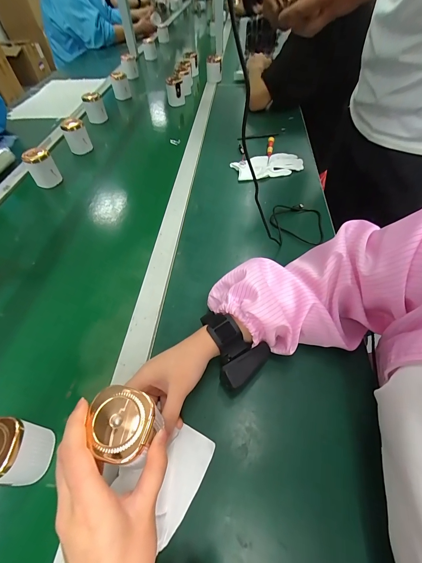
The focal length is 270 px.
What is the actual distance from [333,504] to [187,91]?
1.119 m

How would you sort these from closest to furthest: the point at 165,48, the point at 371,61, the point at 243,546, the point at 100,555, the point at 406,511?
1. the point at 100,555
2. the point at 406,511
3. the point at 243,546
4. the point at 371,61
5. the point at 165,48

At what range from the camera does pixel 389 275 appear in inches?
10.24

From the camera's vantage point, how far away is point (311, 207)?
0.553m

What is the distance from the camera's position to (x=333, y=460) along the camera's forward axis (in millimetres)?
298

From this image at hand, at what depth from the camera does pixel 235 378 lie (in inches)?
12.22

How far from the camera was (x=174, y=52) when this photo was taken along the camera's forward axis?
6.554 ft

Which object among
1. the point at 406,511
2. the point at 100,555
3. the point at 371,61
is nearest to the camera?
the point at 100,555

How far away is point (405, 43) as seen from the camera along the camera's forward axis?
1.559 feet

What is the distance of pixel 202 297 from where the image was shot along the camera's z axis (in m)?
0.447

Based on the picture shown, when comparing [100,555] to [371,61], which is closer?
[100,555]

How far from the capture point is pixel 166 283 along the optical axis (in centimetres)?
44.8

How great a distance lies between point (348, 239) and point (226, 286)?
179 mm

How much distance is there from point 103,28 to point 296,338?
1788 millimetres

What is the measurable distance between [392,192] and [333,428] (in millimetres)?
569

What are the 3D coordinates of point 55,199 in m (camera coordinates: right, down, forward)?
(-0.403, -0.211, 0.685)

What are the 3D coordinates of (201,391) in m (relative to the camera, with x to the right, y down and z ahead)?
(-0.012, 0.137, 0.330)

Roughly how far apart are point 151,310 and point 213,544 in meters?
0.276

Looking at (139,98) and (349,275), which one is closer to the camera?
(349,275)

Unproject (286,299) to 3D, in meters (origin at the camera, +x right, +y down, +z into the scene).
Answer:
(0.096, 0.023, 0.339)

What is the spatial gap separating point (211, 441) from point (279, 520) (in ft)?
0.313

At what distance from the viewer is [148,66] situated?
4.057 feet

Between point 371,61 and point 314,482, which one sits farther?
point 371,61
